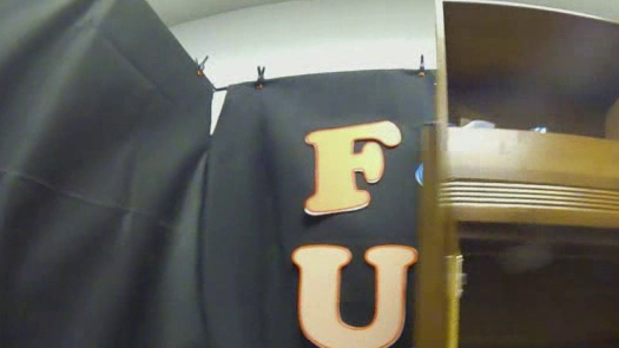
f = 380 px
Find the depth of point (123, 113).
93.9 centimeters

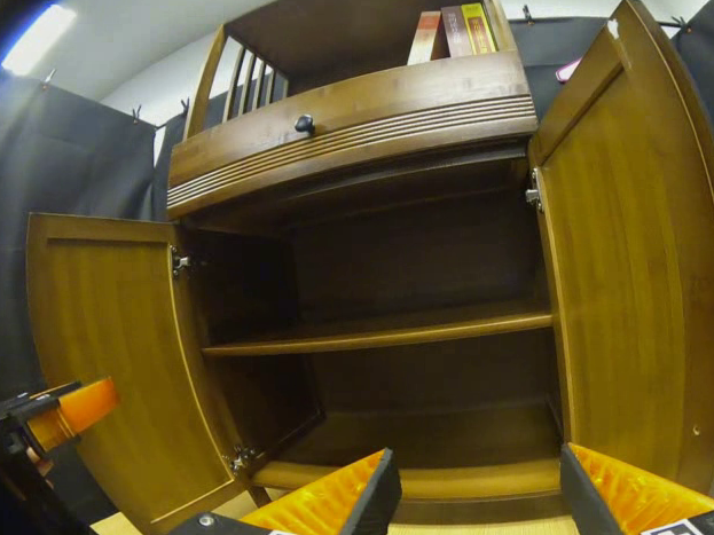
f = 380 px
Find the depth of point (253, 122).
51.0 centimeters

